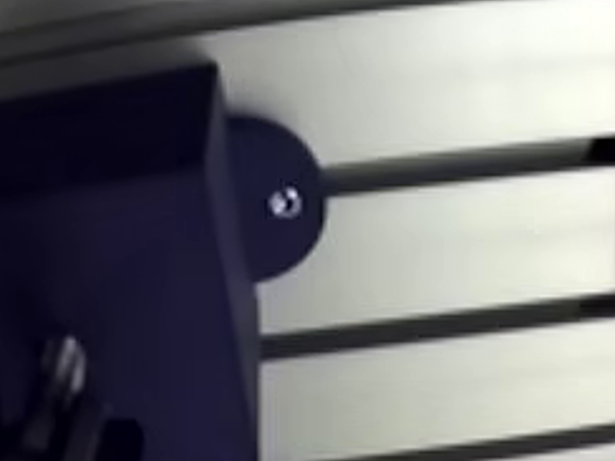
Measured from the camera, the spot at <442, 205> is 26.6 cm away.
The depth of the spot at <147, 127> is 20.7 cm.
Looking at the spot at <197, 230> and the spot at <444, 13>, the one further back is the spot at <444, 13>.
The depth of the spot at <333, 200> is 26.3 cm.
